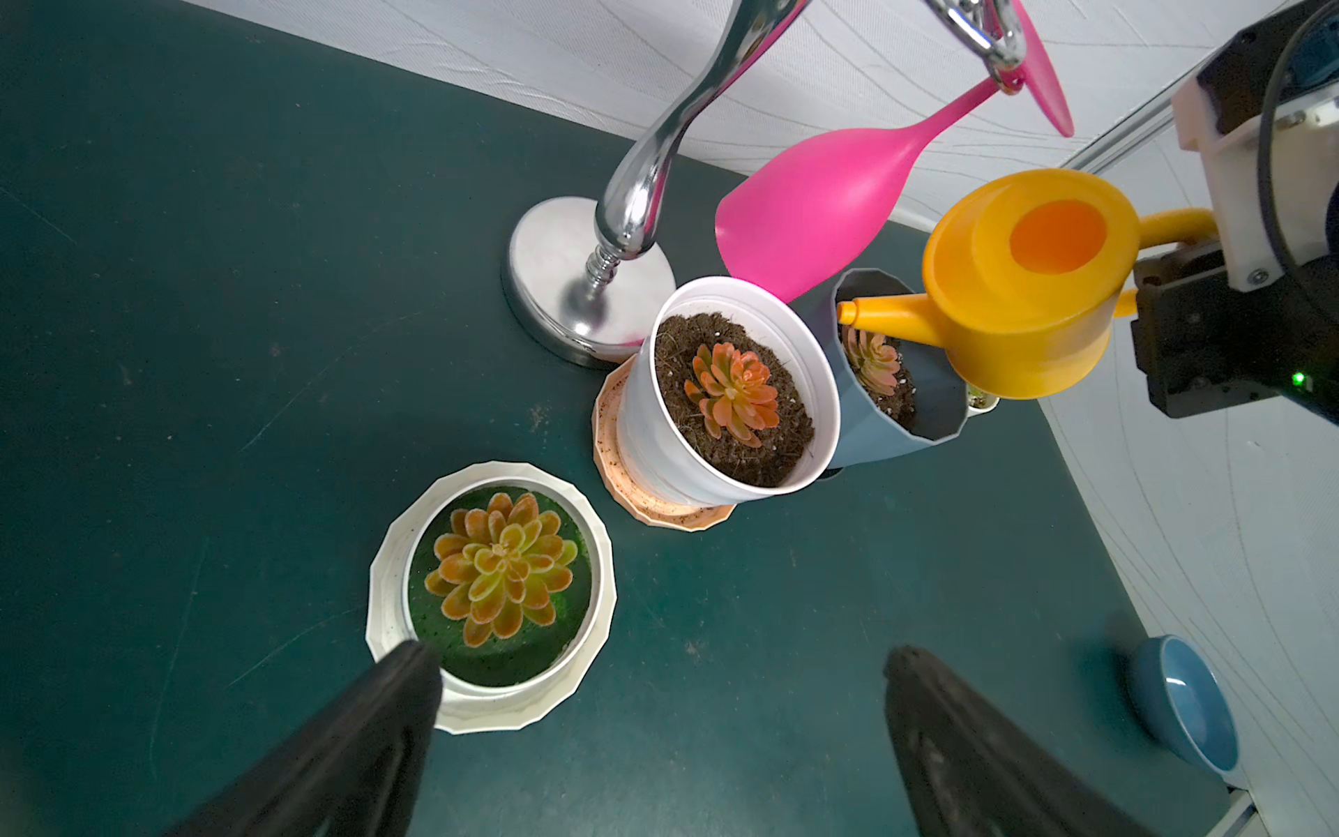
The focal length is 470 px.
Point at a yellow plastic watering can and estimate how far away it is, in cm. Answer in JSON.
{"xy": [1024, 289], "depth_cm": 24.3}
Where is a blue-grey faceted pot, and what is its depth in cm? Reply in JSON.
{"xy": [869, 441], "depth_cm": 32.6}
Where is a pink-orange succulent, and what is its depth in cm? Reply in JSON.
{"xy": [872, 359], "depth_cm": 34.9}
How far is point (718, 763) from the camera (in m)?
0.299
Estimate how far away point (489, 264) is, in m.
0.366
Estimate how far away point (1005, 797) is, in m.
0.067
